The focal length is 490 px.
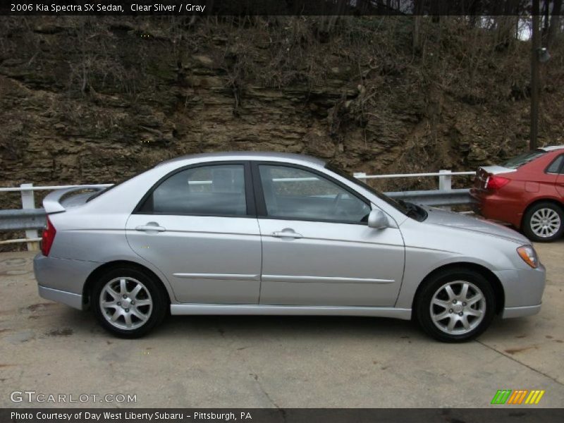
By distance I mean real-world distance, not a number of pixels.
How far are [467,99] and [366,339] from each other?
11.3 metres

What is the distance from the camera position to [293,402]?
10.7 feet

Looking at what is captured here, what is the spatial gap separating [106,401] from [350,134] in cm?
1001

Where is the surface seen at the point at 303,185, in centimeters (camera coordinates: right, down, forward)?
(18, -22, 415)

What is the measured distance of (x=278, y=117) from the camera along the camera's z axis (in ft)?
39.2

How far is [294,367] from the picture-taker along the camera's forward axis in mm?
3734

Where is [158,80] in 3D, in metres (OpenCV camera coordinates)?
(-2.83, -2.99, 11.26)

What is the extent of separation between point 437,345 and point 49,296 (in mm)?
3330

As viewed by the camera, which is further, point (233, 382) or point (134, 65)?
point (134, 65)

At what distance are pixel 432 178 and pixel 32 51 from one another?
9.60 meters

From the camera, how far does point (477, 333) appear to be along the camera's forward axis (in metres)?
4.14

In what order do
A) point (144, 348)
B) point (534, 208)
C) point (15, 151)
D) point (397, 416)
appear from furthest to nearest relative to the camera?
point (15, 151)
point (534, 208)
point (144, 348)
point (397, 416)

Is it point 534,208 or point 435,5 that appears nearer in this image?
point 534,208

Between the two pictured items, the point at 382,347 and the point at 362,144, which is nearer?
the point at 382,347

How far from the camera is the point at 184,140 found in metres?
11.4

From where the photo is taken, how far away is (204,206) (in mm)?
4160

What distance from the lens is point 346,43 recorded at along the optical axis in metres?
13.2

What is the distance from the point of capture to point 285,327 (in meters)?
4.48

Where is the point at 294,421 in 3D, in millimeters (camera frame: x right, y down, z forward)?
(77, 1301, 3051)

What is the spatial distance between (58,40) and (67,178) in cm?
324

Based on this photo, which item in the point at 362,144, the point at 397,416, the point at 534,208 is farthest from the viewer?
the point at 362,144

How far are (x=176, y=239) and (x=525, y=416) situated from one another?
278 centimetres

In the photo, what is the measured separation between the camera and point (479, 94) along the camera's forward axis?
13766 mm
